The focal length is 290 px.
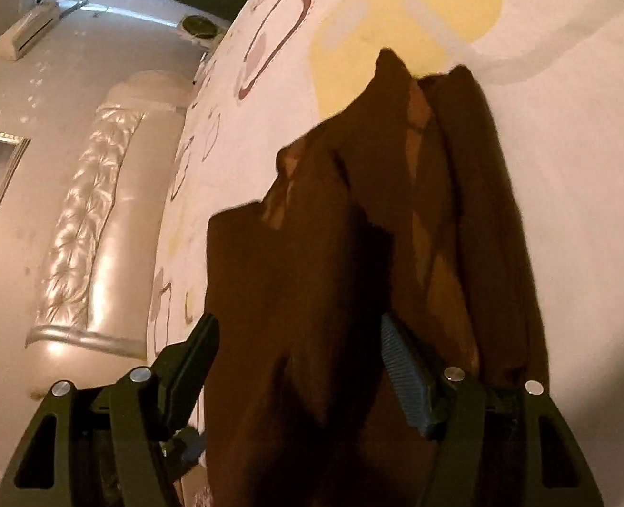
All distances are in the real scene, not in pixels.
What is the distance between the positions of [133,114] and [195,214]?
125.3 centimetres

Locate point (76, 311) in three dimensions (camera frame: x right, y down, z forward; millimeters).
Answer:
(-944, 250, 873)

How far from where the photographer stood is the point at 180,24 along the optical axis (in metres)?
1.817

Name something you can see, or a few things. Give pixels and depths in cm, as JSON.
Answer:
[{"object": "garment", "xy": [347, 292], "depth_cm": 12.4}, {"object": "padded headboard", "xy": [85, 230], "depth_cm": 101.6}]

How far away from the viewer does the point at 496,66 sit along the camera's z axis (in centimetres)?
10.0

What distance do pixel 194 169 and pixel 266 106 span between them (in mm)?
473

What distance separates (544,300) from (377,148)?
11.1 cm

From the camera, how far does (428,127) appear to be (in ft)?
0.394

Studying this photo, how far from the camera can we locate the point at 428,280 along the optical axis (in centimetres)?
11.3

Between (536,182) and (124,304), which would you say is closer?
(536,182)

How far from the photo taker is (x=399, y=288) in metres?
0.122

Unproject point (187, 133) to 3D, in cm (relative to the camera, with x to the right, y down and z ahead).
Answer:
(-56.1, -53.9, 114.9)

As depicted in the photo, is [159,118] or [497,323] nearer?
[497,323]

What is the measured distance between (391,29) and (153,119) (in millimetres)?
1605

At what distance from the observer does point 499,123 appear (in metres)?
0.101

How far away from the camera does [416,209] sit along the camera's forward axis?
0.121 meters

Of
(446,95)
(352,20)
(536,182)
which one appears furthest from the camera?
(352,20)

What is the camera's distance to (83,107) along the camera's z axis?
51.74 inches
